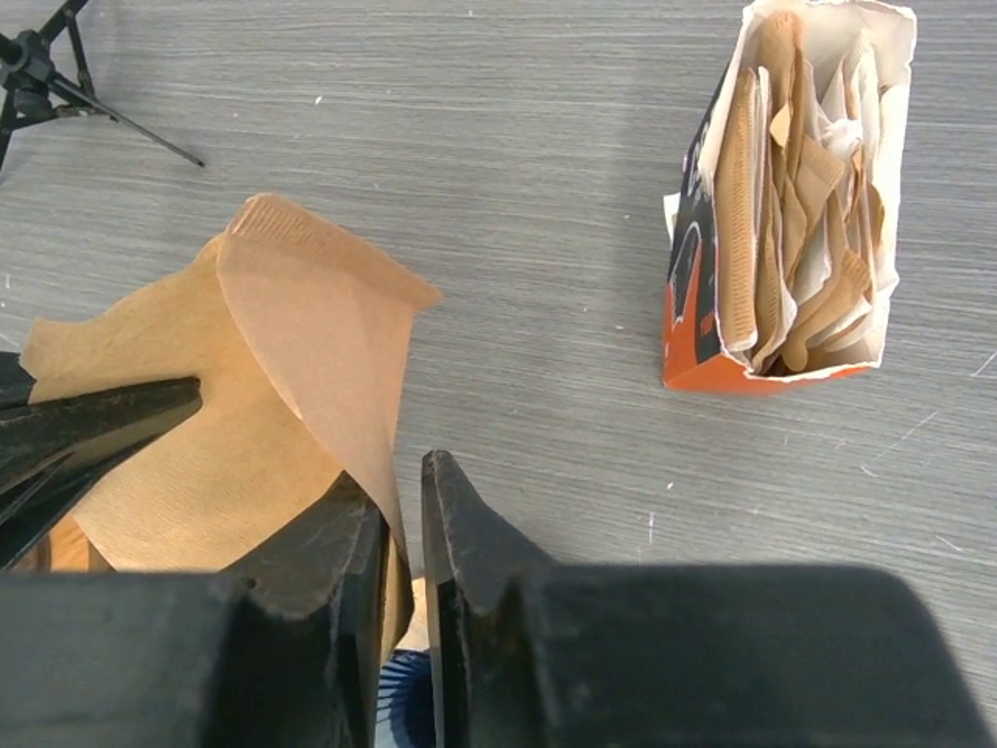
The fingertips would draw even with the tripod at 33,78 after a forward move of 34.4 cm.
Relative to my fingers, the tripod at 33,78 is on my left.
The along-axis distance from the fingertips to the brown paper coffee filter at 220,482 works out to 0.8 cm.
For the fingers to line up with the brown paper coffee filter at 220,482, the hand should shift 4.7 cm left.
